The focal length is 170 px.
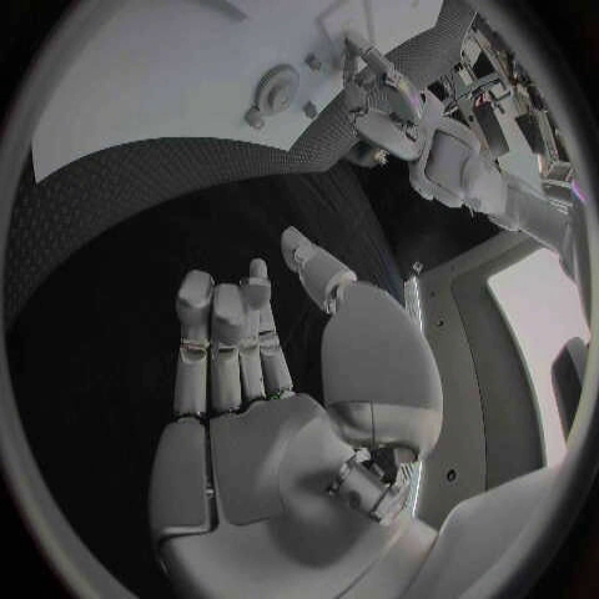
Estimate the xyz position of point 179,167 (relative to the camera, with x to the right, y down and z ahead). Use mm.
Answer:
(-146, -133, 158)

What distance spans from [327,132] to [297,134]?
0.14 meters

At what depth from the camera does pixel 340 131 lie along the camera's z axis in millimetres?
392

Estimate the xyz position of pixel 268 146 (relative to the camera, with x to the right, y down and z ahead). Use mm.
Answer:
(-48, -229, 264)

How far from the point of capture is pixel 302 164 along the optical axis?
460mm

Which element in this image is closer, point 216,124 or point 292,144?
point 216,124

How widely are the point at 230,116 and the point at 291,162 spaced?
0.944ft

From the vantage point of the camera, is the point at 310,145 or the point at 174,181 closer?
the point at 174,181

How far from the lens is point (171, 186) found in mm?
172

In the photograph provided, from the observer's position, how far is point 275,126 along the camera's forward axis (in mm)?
220

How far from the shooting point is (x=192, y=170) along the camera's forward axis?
7.14 inches

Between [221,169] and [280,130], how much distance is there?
116 millimetres

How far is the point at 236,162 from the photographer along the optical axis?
24.3cm

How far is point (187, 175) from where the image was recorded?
0.18m

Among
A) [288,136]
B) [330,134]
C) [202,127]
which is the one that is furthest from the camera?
[330,134]

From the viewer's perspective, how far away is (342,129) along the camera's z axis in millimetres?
387

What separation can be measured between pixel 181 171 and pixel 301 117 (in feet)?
0.71
